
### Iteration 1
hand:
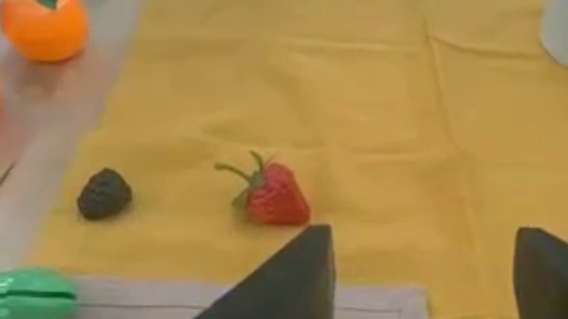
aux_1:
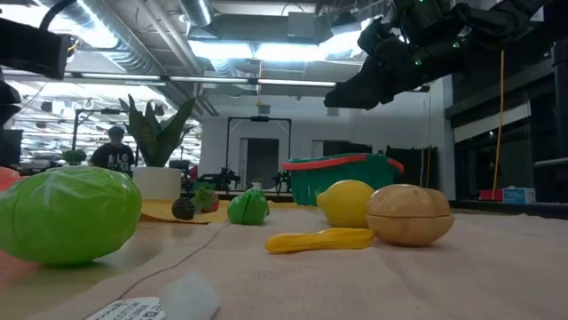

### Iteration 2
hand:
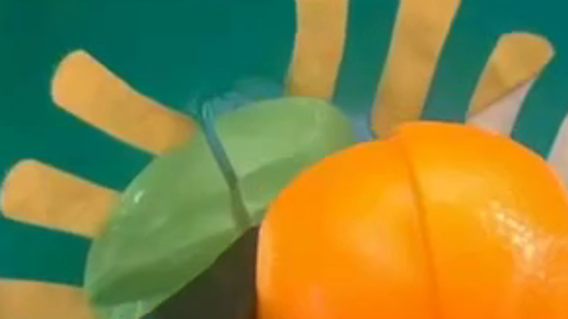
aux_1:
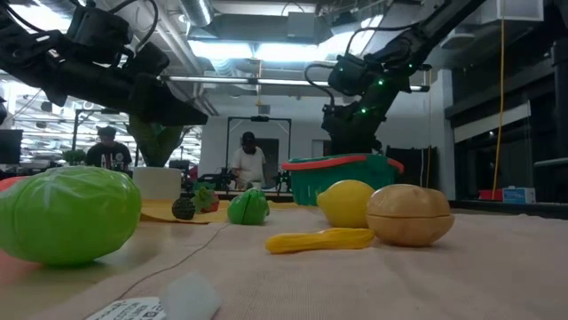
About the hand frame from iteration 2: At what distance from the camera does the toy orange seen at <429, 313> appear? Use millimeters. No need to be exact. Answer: 72 millimetres
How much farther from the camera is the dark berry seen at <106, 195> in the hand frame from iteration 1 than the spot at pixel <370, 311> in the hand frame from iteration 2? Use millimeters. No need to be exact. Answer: 262 millimetres
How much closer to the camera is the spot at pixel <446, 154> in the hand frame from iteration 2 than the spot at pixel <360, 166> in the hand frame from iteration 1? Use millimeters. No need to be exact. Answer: 288 millimetres
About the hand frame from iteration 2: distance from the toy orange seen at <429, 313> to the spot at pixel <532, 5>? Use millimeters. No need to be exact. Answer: 98 millimetres
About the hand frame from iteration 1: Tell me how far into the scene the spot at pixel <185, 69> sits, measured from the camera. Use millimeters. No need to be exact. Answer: 438 millimetres
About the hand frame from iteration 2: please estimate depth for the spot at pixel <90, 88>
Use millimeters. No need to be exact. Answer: 157 millimetres
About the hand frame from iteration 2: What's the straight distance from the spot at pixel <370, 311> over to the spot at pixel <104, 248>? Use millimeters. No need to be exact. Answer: 102 millimetres
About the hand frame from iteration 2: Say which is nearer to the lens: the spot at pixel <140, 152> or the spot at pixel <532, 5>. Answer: the spot at pixel <532, 5>
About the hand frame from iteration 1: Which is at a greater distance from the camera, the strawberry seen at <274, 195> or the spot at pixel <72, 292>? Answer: the strawberry seen at <274, 195>
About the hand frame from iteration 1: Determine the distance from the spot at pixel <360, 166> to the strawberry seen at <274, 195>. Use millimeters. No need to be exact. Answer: 68 millimetres
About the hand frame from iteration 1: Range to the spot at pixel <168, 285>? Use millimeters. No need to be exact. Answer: 307 millimetres
